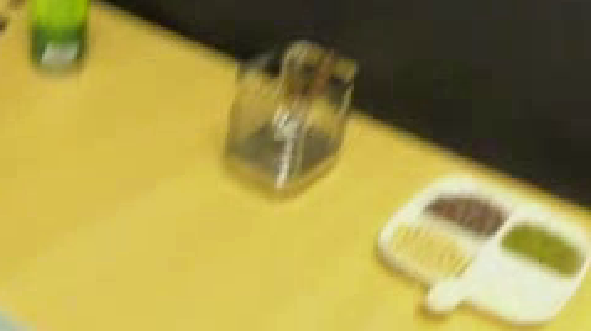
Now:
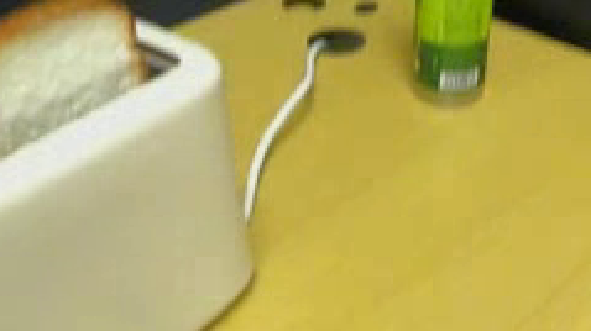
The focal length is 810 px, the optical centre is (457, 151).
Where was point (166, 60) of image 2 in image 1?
out of view
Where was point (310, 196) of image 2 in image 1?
out of view
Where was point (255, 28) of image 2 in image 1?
out of view
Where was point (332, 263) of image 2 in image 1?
out of view
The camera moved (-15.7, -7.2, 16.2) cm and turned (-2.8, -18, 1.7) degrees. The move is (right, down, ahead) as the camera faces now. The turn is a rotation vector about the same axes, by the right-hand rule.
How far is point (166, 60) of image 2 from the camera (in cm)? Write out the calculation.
In image 1: out of view, so can't triangulate
Depth by eye ~ 35.8 cm
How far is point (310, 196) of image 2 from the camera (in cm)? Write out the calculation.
In image 1: out of view, so can't triangulate
Depth by eye ~ 55.3 cm
